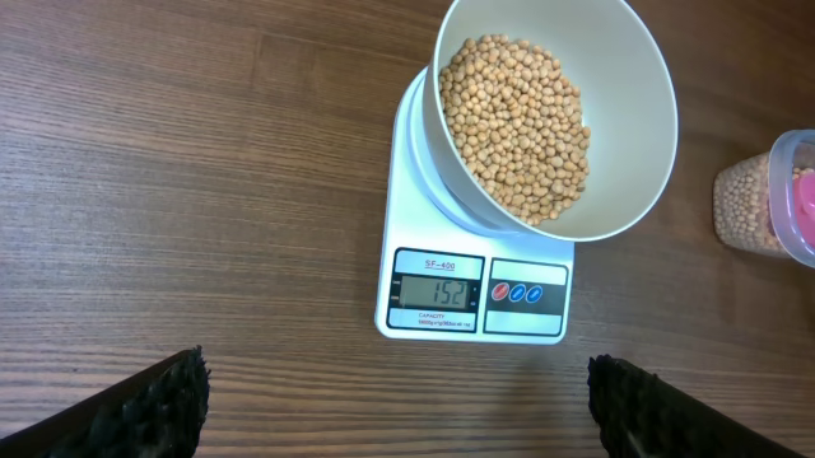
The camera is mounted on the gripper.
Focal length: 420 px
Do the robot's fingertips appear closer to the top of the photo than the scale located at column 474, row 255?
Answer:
no
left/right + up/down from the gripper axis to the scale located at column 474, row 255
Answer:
4.6 centimetres right; 7.4 centimetres down
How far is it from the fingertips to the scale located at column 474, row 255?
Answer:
20.6 centimetres
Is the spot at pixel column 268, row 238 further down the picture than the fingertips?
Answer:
no
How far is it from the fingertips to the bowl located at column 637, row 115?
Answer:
26.6 centimetres
